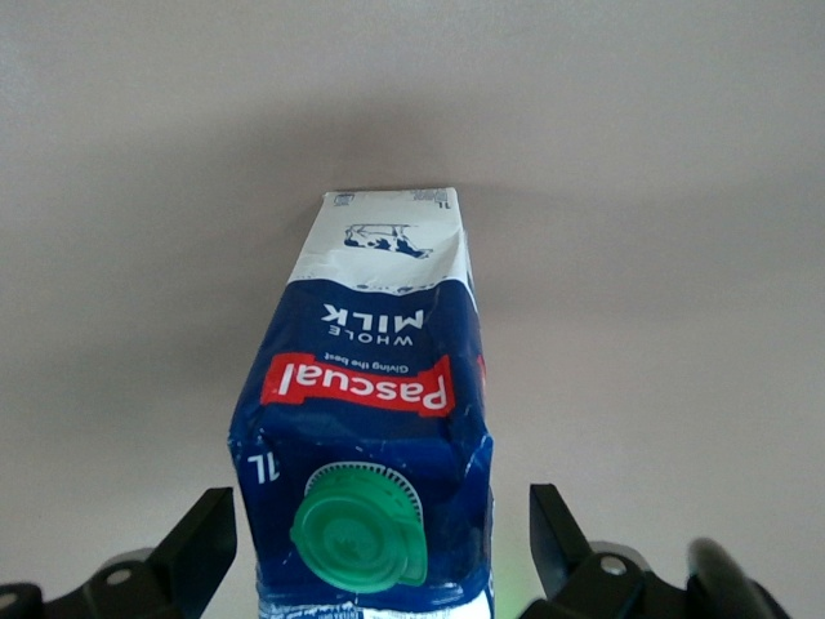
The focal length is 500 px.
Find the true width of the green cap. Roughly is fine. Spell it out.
thirty-two millimetres

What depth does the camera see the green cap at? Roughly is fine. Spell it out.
one hundred nineteen millimetres

